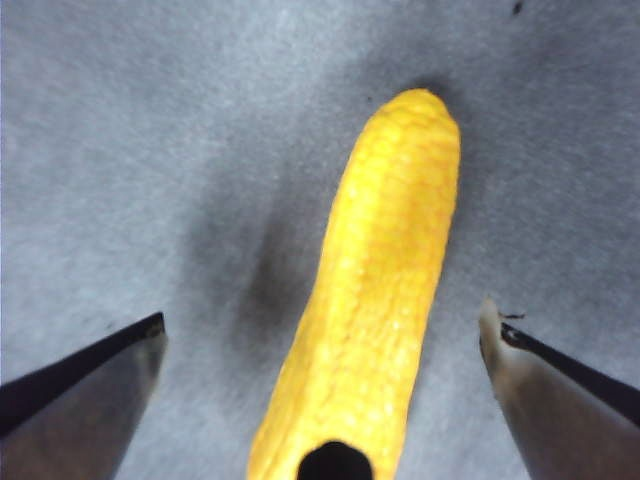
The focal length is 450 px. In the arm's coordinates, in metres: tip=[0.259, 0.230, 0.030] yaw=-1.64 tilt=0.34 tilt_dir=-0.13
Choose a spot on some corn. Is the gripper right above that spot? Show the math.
Corn: at (390, 249)
Spot straight below the gripper: (327, 325)
Gap right in the image ≈ 0.015 m
Gap up in the image ≈ 0.024 m
Image right, in the arm's axes = (cos(yaw), sin(yaw)) = (cos(-1.64), sin(-1.64)) = (-0.069, -0.998)
Image up, in the arm's axes = (-sin(yaw), cos(yaw)) = (0.998, -0.069)
Move = gap right · image right + gap up · image up = 0.015 · (-0.069, -0.998) + 0.024 · (0.998, -0.069) = (0.023, -0.017) m
New position = tip + move = (0.259, 0.230) + (0.023, -0.017) = (0.282, 0.213) m
Distance to move = √(0.023² + (-0.017)²) = 0.029 m
Lined up (within 0.02 m)? 0.029 ≥ 0.02, so no
